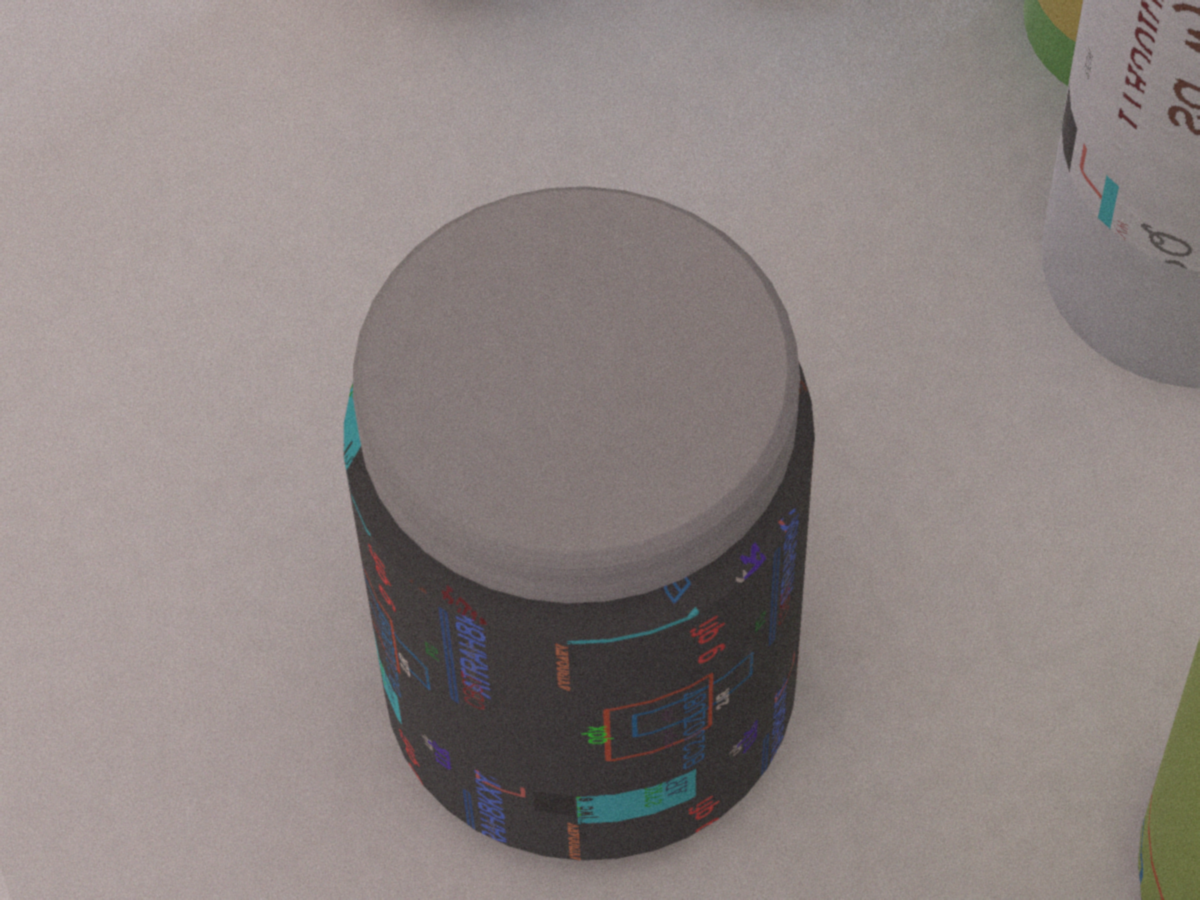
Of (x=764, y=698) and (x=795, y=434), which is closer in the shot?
(x=795, y=434)

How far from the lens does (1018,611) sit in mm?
613

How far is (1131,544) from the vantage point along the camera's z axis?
620 mm

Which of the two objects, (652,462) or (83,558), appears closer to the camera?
(652,462)

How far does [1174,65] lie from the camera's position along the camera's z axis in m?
0.557

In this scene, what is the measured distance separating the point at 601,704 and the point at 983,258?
164 mm

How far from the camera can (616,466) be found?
1.643 feet

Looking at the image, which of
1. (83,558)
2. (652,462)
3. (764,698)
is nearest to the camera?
(652,462)

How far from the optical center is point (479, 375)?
1.671 feet

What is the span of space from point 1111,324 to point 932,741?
0.090 metres

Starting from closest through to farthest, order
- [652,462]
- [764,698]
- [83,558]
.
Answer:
1. [652,462]
2. [764,698]
3. [83,558]

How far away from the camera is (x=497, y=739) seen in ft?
1.792

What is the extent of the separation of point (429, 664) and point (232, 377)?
0.124m

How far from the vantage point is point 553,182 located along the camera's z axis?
66.3 cm

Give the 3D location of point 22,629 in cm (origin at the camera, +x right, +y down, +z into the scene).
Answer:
(-10.7, 3.3, 61.5)

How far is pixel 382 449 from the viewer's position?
503mm

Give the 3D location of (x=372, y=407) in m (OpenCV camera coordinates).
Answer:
(-0.035, -0.007, 0.507)

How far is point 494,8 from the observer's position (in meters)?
0.685

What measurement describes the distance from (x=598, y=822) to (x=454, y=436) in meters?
0.095

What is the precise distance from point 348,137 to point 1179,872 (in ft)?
0.762

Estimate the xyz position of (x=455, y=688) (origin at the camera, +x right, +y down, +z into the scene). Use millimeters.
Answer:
(-23, 39, 537)

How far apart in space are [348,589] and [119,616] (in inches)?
1.69

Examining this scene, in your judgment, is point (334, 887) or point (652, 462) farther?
point (334, 887)
